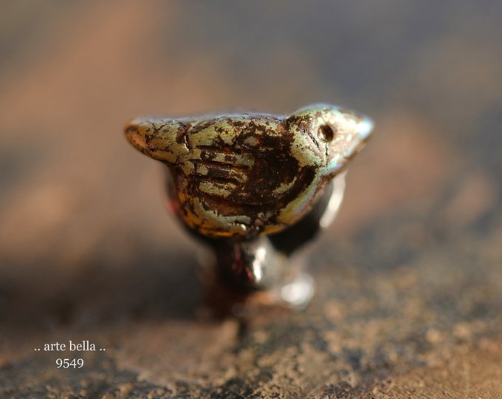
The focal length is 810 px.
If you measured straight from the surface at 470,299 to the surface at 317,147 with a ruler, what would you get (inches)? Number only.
0.8
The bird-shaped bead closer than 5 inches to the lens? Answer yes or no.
Yes.
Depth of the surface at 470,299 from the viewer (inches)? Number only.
2.4
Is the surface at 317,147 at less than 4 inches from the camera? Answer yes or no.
Yes.
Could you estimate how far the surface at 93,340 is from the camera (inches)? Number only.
2.3
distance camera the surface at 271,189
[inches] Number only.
1.9
